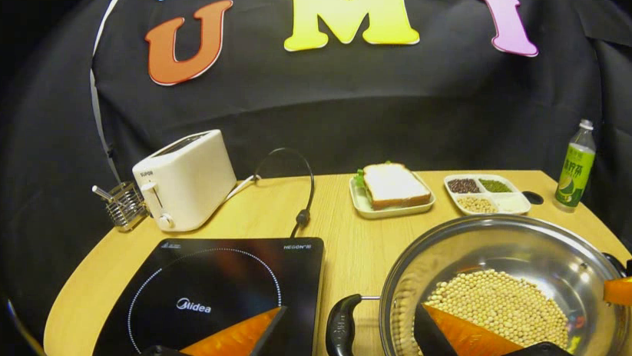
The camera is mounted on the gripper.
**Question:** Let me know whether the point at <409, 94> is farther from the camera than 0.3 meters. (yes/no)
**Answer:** yes

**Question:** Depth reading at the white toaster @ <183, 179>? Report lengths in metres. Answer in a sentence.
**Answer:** The distance between the lens and the white toaster @ <183, 179> is 0.392 meters.

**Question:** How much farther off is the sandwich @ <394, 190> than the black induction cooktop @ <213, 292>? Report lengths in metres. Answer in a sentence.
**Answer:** The difference in camera distance, the sandwich @ <394, 190> minus the black induction cooktop @ <213, 292>, is 0.181 meters.

